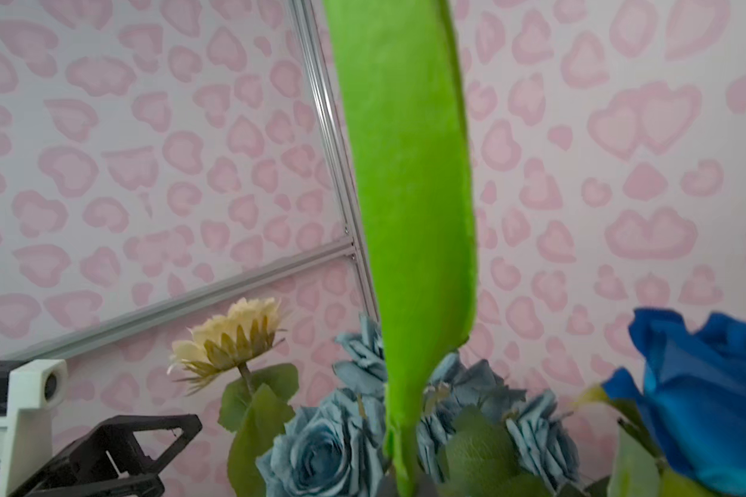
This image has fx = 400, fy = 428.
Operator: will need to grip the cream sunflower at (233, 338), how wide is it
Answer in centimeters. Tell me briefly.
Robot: About 4.3 cm.
